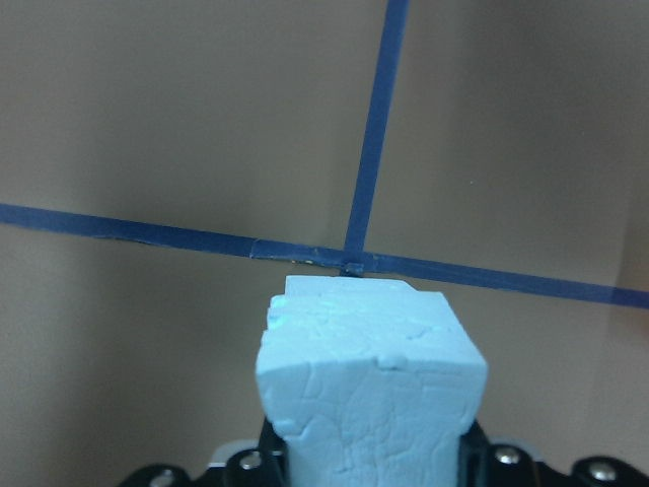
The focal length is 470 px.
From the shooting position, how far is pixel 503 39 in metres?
0.237

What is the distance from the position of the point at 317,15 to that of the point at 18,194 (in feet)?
0.530

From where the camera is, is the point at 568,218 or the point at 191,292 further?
the point at 568,218

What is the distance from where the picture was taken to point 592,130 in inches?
9.81

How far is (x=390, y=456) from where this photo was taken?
12.4 centimetres

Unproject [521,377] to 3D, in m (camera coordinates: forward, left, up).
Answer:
(0.261, -0.108, -0.073)

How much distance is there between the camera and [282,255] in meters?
0.234

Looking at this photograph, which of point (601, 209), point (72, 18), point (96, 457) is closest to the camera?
point (72, 18)

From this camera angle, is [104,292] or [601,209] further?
[601,209]

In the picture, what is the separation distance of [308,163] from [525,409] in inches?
7.15

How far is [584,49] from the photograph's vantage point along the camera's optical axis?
24.3 cm

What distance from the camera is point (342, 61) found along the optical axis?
22.7 cm

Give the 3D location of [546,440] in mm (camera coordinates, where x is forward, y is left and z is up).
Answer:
(268, -125, -111)

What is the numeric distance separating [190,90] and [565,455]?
284 mm

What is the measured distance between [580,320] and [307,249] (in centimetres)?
15.8

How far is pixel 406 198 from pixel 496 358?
0.335ft

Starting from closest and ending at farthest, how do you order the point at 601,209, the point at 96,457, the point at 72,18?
the point at 72,18 < the point at 96,457 < the point at 601,209

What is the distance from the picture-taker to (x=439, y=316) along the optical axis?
14.1cm

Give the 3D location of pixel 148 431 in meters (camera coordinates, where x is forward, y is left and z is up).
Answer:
(0.236, 0.090, -0.094)

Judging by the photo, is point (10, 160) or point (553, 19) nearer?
point (10, 160)

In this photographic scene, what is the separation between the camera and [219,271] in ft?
0.759

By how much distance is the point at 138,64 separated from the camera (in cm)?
21.5

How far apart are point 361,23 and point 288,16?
35 millimetres
